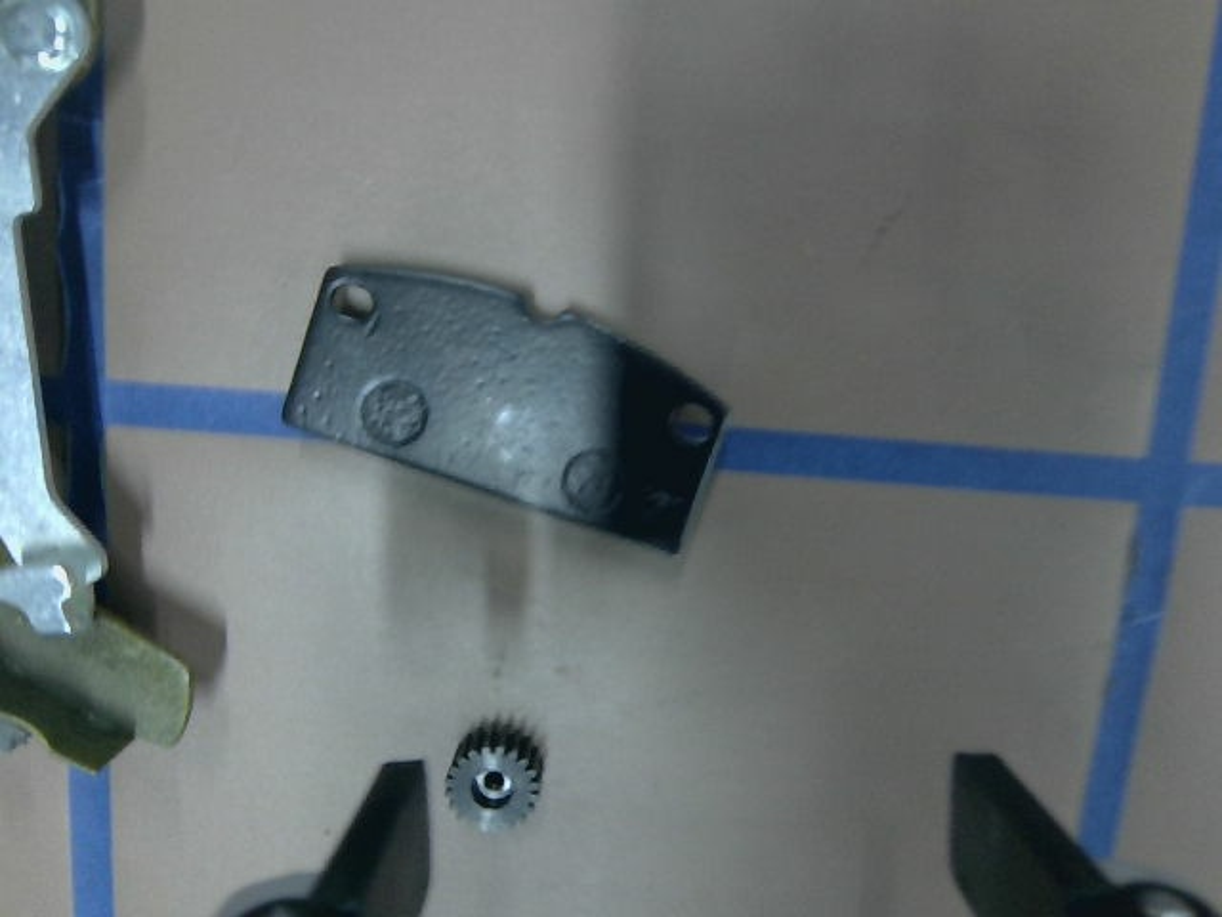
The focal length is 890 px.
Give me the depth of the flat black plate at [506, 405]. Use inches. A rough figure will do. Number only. 7
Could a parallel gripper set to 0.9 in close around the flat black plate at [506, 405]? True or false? False.
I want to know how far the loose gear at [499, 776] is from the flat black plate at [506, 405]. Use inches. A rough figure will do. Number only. 4
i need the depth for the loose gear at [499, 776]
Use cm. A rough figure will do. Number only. 21
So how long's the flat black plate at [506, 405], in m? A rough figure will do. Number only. 0.09
